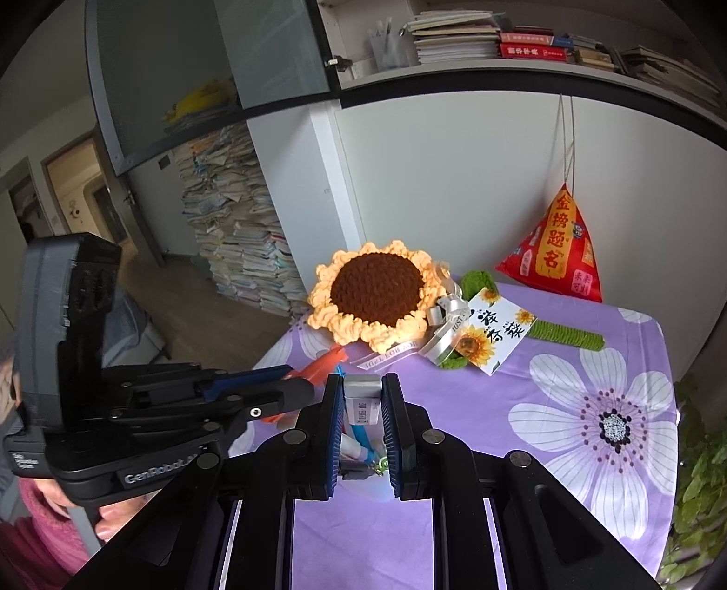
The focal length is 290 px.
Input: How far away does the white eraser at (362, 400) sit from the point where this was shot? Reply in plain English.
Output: Estimated at 0.12 m.
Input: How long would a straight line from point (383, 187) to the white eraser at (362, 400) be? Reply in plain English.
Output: Best guess: 0.63 m.
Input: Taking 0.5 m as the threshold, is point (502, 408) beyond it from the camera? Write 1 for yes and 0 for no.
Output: 0
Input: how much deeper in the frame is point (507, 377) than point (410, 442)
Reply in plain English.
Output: 0.22 m.
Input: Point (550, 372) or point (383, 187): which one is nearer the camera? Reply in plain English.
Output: Point (550, 372), by the look of it.
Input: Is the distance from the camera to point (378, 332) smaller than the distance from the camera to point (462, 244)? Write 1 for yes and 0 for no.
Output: 1
